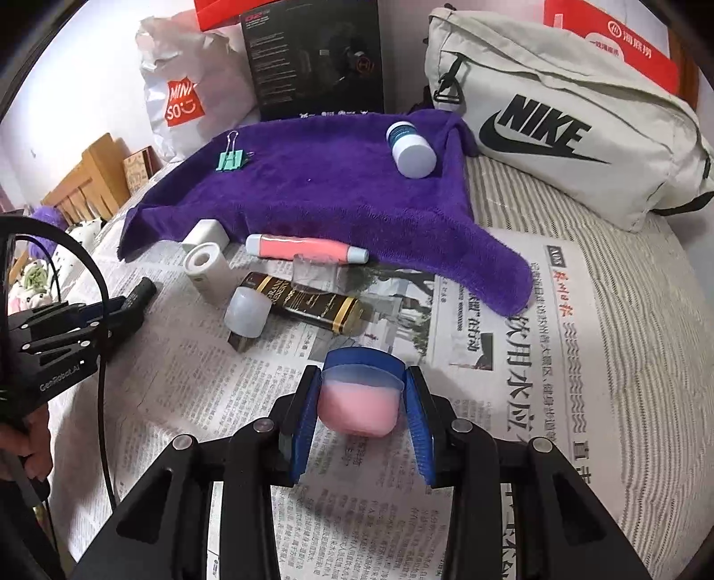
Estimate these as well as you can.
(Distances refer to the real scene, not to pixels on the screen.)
Straight-line distance, pixel x=526, y=365 to pixel x=167, y=281: 0.26 m.
The photo places pixel x=489, y=161 at a depth of 0.26 m.
Between pixel x=455, y=255 and pixel x=526, y=365, the object deeper in the scene is pixel x=455, y=255.
Of pixel x=470, y=294 and pixel x=447, y=449, the more distant from the viewpoint is pixel x=470, y=294.
